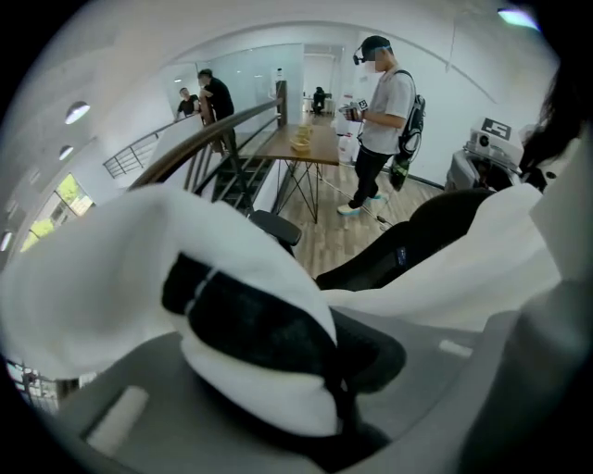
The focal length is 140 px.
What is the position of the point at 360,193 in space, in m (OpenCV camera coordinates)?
(0.681, -0.477, 1.414)

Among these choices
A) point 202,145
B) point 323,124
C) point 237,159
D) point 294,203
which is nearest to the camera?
point 202,145

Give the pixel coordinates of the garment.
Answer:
(269,389)

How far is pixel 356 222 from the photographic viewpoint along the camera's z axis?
152.7 cm

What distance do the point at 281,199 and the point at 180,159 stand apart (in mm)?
1353

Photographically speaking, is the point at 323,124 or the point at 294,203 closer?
the point at 294,203

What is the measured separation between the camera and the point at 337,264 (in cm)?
125.6

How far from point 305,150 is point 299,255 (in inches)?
36.02

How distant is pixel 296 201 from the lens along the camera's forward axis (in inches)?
68.34

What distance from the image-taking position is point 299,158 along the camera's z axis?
0.900 m

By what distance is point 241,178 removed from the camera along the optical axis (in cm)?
103.1

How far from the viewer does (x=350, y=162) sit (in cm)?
221.7

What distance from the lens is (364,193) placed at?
4.585ft

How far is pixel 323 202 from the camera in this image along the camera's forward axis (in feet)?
5.624

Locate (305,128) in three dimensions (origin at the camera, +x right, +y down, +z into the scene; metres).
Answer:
(0.065, -1.041, 1.127)

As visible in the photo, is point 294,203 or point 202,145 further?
point 294,203

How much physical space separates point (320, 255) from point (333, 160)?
2.727 feet

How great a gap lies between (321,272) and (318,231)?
1.473 ft
